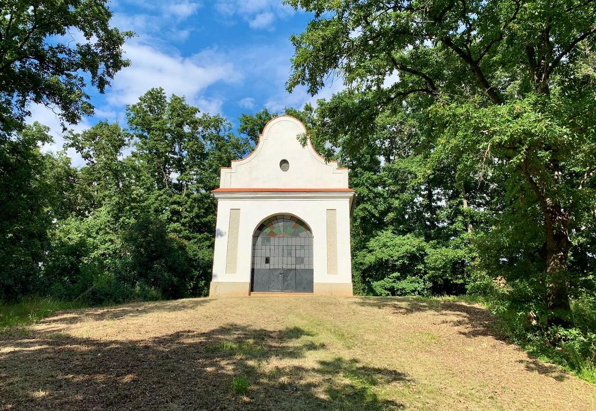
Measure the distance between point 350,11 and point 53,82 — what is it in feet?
34.4

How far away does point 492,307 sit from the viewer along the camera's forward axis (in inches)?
292

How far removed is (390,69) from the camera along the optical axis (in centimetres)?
902

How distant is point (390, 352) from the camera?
664cm

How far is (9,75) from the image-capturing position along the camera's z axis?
437 inches

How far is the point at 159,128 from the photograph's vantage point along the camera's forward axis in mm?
27344

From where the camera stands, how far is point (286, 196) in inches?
693

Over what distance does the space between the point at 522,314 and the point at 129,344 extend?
24.6ft

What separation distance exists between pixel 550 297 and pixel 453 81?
18.9 ft

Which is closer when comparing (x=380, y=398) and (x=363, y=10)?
(x=380, y=398)

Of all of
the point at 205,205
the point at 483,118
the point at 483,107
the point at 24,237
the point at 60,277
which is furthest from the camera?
the point at 205,205

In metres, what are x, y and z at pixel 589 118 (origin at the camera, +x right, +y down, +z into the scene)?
(4.73, -1.41, 5.61)

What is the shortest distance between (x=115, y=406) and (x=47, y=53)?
13.2 metres

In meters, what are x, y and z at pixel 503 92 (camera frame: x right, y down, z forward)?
(10.57, -5.83, 17.80)

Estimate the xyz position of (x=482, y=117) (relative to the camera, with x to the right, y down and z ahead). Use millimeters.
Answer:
(3060, -1450, 5719)

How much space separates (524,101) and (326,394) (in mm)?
5636

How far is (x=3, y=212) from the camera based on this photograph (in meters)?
10.8

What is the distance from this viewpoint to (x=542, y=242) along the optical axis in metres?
7.37

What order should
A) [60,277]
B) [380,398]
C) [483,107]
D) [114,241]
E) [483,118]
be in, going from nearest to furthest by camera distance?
[380,398] → [483,118] → [483,107] → [60,277] → [114,241]

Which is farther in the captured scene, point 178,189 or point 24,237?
point 178,189

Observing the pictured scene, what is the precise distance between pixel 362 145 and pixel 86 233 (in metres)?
16.2

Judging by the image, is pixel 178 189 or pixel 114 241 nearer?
pixel 114 241

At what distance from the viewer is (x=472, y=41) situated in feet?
28.0
